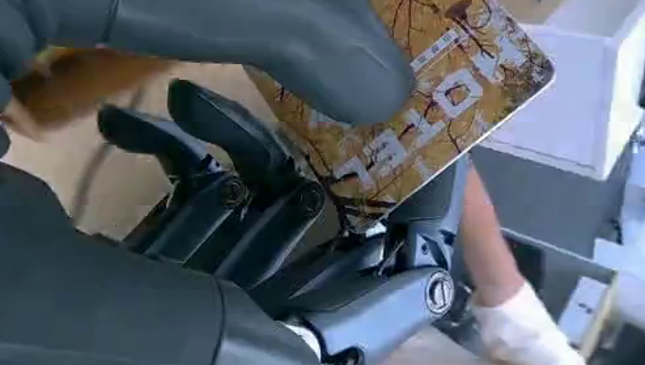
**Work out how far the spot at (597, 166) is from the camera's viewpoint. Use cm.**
68.7 centimetres

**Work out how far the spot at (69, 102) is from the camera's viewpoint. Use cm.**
31.8 centimetres

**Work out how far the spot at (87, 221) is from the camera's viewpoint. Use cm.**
47.4 centimetres

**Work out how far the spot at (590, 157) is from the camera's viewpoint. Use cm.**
68.4 centimetres

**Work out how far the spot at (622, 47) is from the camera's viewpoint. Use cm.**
57.9 centimetres

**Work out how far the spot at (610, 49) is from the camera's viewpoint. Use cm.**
57.8 centimetres

